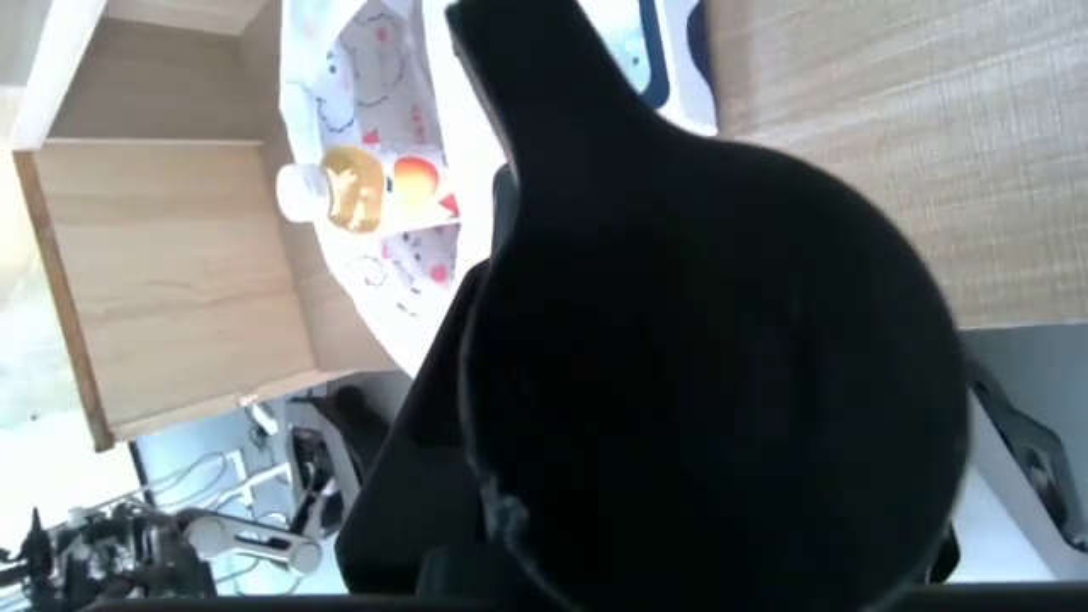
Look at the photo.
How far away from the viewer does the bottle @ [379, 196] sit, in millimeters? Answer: ~395 mm
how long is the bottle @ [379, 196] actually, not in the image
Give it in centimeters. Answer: ~12.0 cm
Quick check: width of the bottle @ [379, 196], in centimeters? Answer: ~6.1 cm
